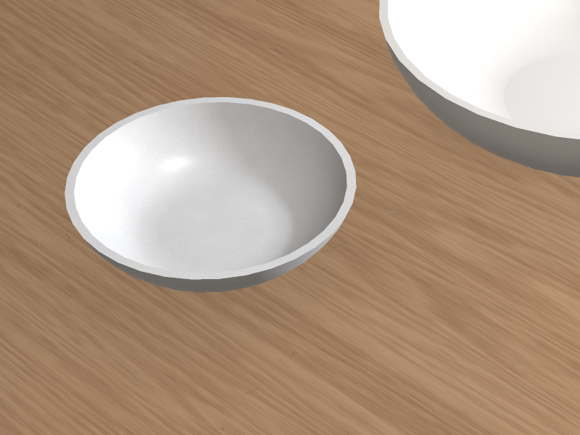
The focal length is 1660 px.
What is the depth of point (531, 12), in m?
0.631
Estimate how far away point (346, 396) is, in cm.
49.3
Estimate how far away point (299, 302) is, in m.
0.525
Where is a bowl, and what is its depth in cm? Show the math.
Pixel: (210, 193)
Opposite edges: (64, 194), (354, 194)
Size in the image = 354 − 64 = 290 px
Physical size ≈ 9.3 cm
Depth = focal length × physical size ÷ size in the image = 1660 × 9.3 ÷ 290 = 53.2 cm
